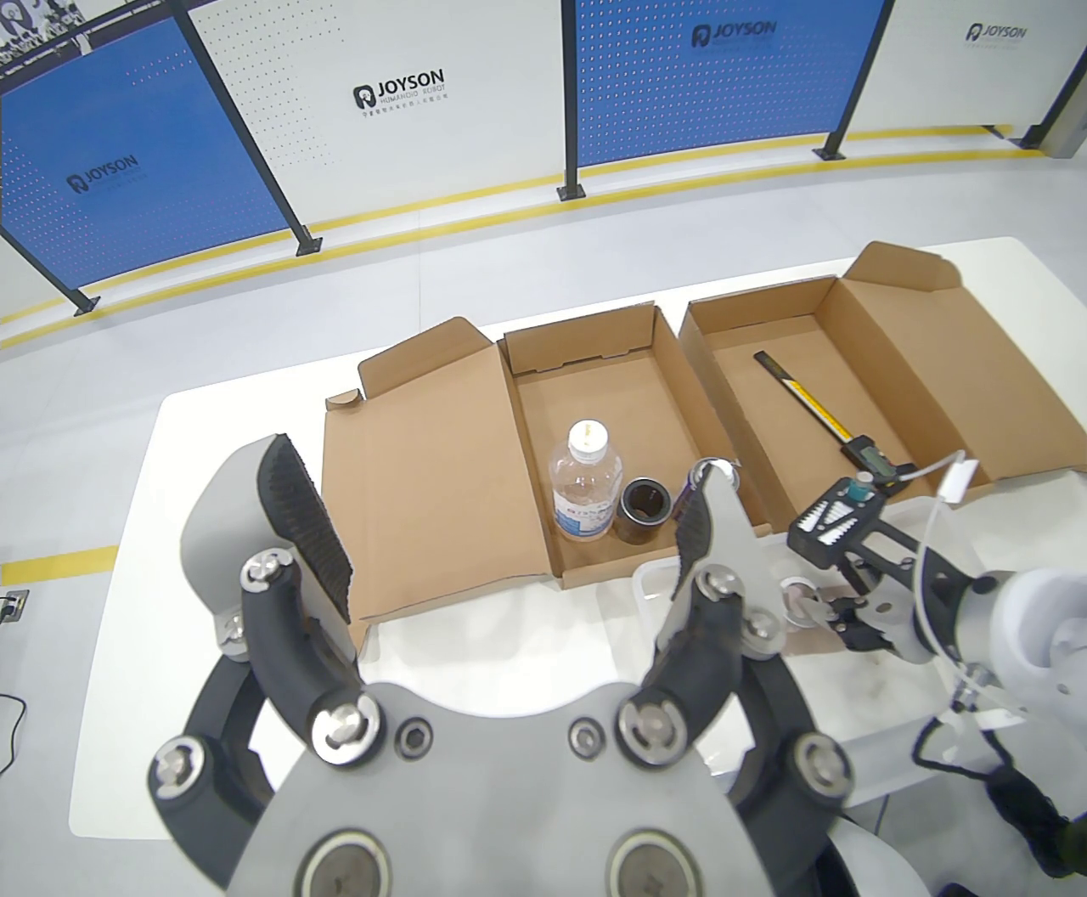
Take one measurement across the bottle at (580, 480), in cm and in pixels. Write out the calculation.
Actual size ~ 6.2 cm
Edges: (552, 485), (622, 475)
Size in the image = sqrt((622 - 552)**2 + (485 - 475)**2) = 71 px
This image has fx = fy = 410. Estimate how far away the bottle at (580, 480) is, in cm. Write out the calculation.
Distance = focal length * actual size / size in the image = 410 * 6.2 / 71 = 35.8 cm
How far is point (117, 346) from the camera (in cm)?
202.0
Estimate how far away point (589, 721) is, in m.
0.063
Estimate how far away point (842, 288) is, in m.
0.516
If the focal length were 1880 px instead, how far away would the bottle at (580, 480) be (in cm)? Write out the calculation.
Distance = focal length * actual size / size in the image = 1880 * 6.2 / 71 = 164.2 cm
